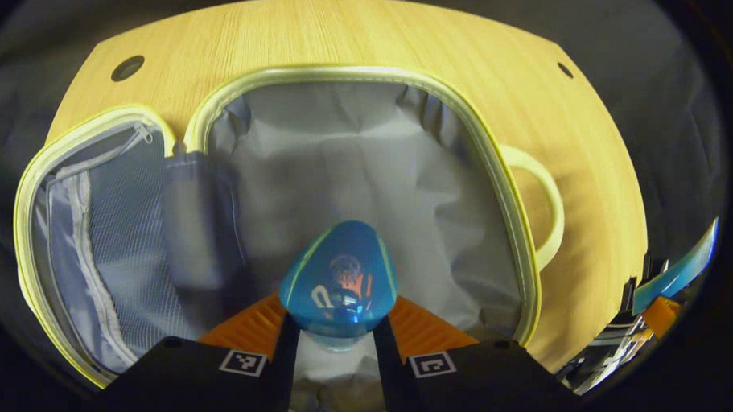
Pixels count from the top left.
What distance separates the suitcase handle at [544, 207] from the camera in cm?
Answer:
The distance from the camera to the suitcase handle at [544, 207] is 28.1 centimeters.
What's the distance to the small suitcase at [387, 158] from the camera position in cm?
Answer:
Relative to the camera, the small suitcase at [387, 158] sits at a depth of 23.8 centimeters.
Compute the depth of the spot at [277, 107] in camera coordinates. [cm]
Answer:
From where the picture was taken, the spot at [277, 107] is about 19.3 centimeters away.
